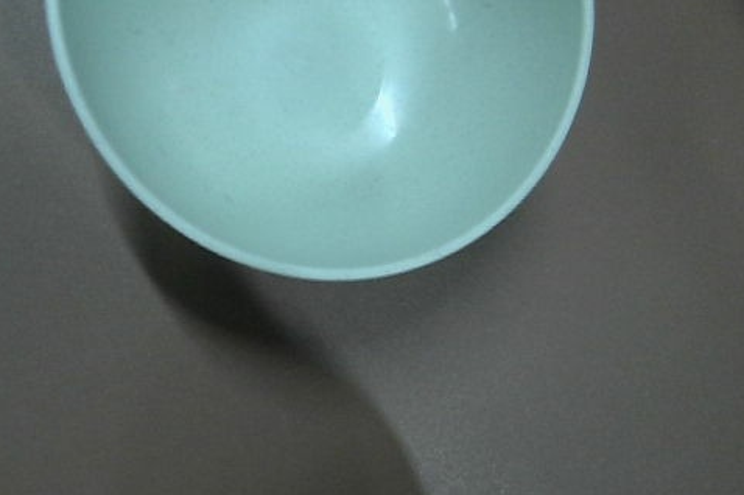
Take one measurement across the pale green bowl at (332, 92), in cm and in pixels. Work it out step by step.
Physical span ≈ 12.6 cm
Edge pixels: (70, 95), (579, 95)
Span in pixels = 579 - 70 = 509 px
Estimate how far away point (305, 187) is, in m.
0.220
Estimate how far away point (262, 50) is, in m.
0.221
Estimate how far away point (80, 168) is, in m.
0.219
